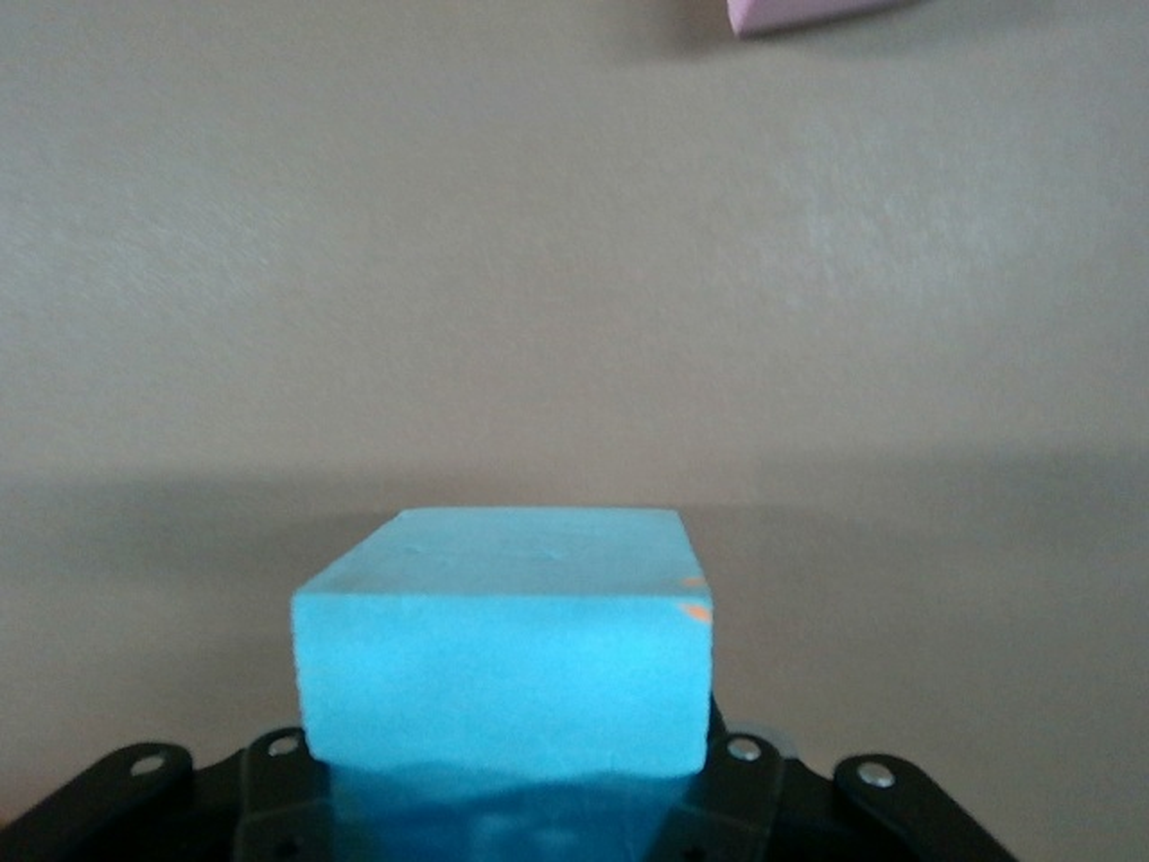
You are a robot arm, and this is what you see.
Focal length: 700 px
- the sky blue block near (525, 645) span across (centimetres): 5.6
